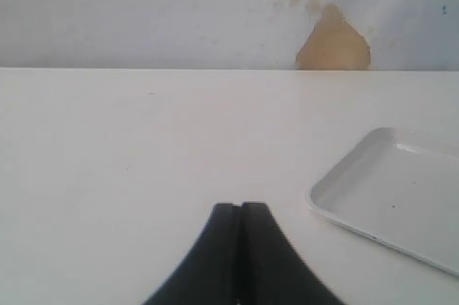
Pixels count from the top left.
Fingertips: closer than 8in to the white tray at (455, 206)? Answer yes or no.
No.
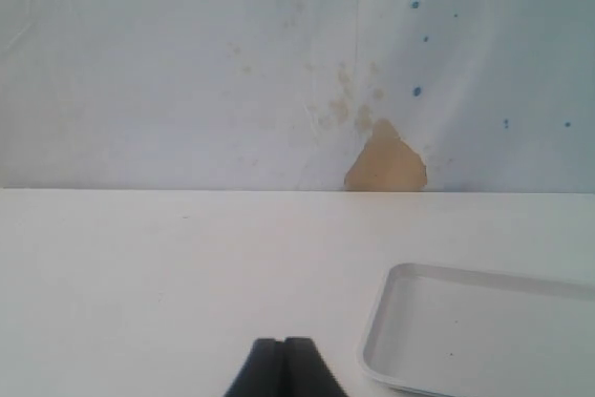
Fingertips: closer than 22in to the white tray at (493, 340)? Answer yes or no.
Yes.
